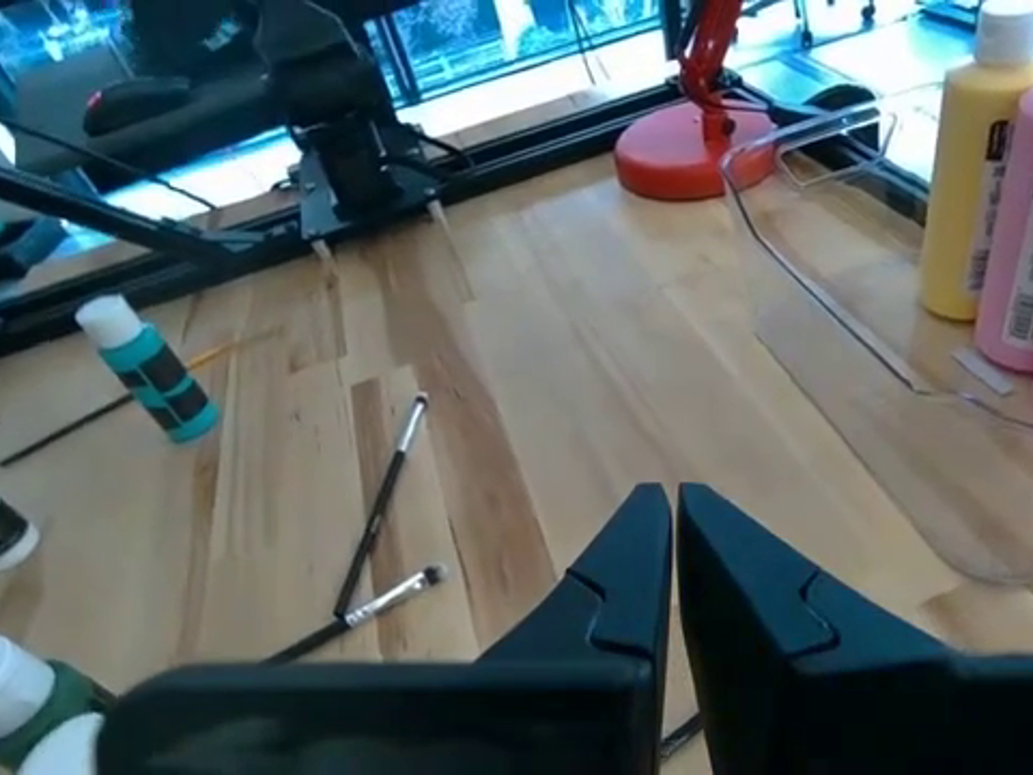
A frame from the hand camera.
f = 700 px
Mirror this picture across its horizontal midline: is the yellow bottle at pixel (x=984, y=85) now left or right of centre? right
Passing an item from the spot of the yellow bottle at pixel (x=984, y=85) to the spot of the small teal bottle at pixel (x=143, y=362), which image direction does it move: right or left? left
